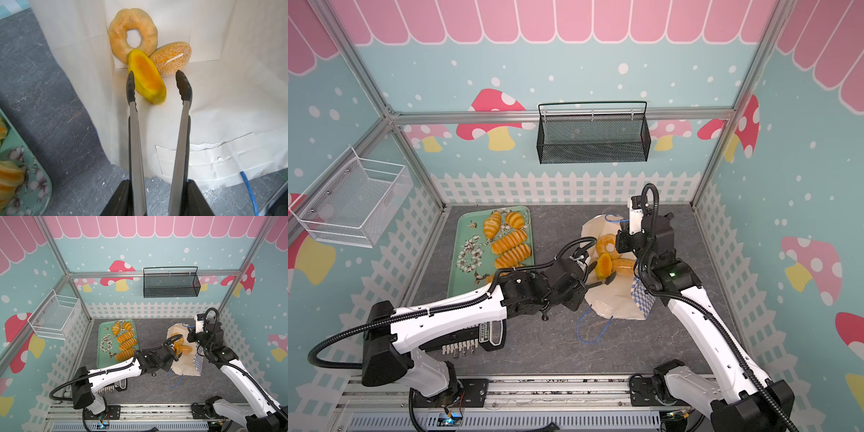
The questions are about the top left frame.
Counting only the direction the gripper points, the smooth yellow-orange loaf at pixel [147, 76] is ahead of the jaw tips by 16.9 cm.
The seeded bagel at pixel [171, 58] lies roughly 22.9 cm from the fingertips.
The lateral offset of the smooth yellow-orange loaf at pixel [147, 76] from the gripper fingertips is 1.3 cm left.
